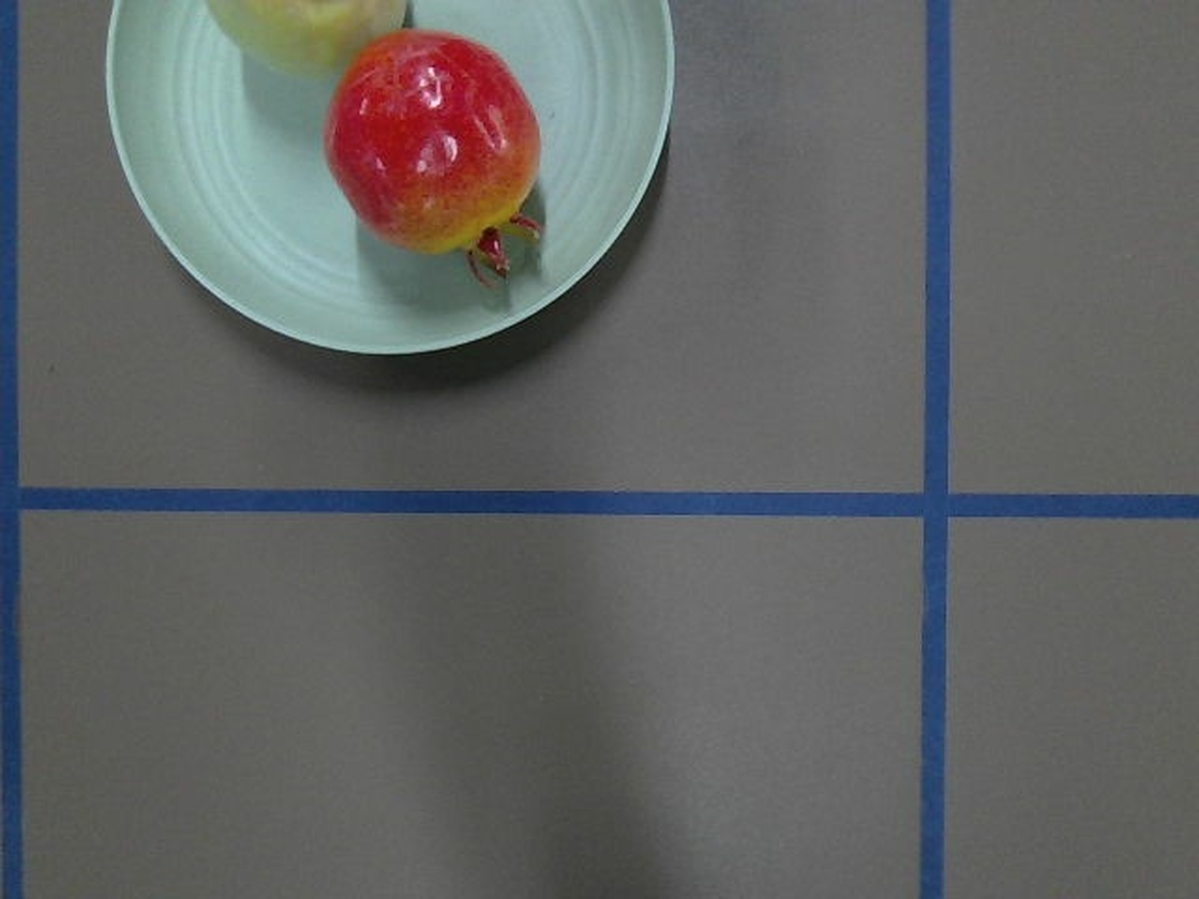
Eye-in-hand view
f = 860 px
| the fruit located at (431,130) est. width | 7.6 centimetres |
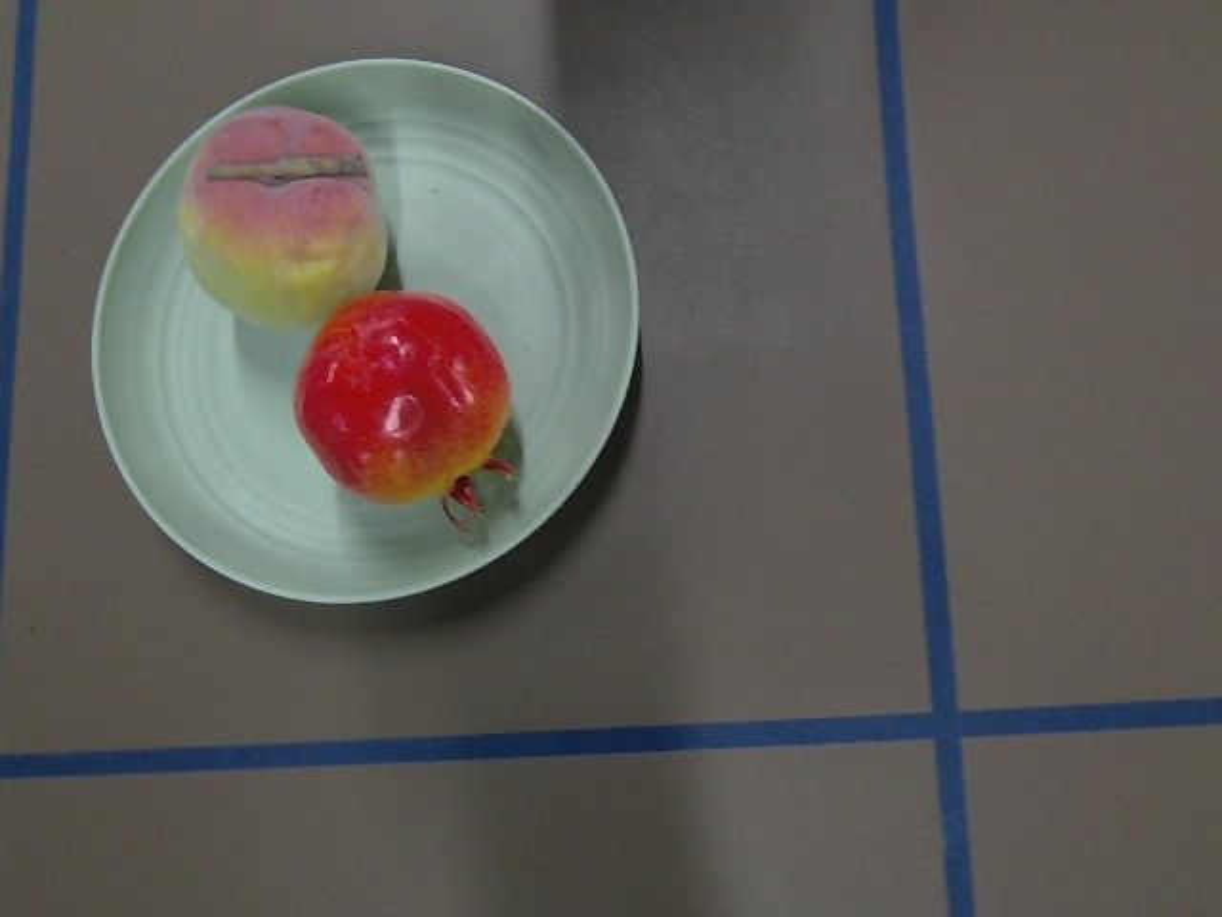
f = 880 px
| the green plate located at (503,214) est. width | 22.2 centimetres |
